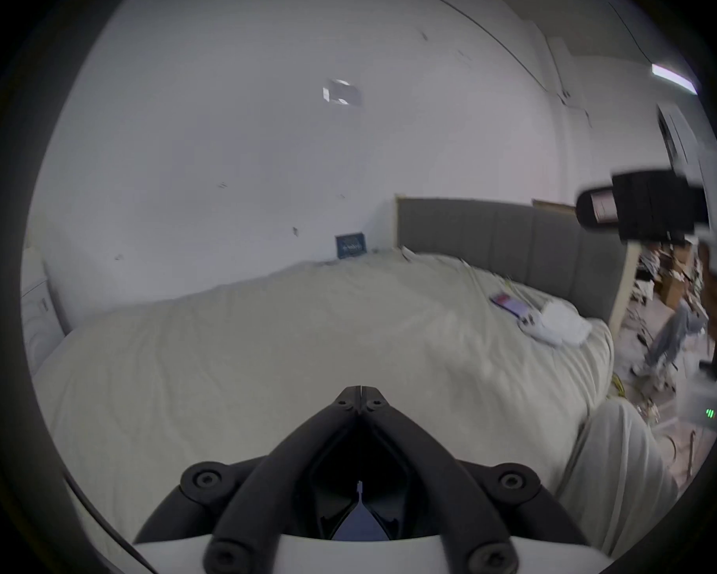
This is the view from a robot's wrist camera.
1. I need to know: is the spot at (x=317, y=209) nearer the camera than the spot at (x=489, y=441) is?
No.
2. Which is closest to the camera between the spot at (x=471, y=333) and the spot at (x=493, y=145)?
spot at (x=471, y=333)
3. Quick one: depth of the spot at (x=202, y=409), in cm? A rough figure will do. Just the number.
30
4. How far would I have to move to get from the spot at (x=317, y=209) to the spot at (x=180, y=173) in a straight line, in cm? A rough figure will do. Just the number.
74
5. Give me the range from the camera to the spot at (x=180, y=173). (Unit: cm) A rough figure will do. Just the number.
73
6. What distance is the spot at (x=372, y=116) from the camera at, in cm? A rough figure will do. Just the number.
107
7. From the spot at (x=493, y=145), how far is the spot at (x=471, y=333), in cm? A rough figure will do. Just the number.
207
